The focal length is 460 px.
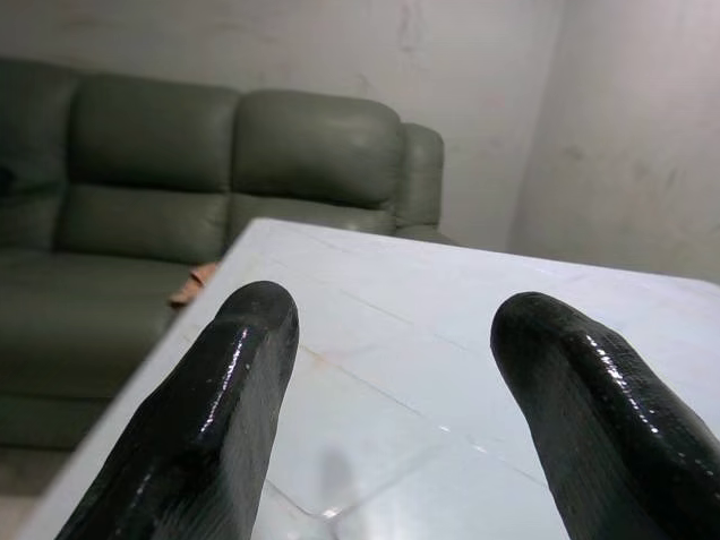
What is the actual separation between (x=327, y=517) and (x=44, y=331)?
947mm

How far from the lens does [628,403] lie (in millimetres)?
63

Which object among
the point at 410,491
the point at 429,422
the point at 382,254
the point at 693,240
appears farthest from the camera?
the point at 693,240

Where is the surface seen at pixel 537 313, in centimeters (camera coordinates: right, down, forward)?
(3.5, 0.8, 9.0)

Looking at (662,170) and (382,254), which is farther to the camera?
(662,170)

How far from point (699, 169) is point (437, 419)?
0.95 m

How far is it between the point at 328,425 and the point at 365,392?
48 millimetres

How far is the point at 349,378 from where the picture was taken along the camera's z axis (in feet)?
1.17

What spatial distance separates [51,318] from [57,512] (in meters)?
0.89

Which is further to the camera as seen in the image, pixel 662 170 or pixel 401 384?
pixel 662 170

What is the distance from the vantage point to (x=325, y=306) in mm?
474

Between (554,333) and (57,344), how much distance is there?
3.572 ft

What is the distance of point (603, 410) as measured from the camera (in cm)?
6.5

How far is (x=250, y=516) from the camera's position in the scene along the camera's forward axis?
0.245 feet

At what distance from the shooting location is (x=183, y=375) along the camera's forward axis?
0.221ft

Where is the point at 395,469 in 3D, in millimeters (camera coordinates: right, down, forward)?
(21, 117, 271)

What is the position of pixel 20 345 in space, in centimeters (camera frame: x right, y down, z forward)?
(-68.5, 15.3, 93.7)

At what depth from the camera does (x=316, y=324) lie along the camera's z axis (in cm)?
43.2

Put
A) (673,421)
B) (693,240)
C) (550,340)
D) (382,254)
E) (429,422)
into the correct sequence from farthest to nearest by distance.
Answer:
(693,240) > (382,254) > (429,422) > (550,340) > (673,421)

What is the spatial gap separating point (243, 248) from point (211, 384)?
22.99 inches

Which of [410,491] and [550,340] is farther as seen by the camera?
[410,491]

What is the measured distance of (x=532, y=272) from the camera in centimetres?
80.3

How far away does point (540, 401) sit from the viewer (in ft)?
0.28
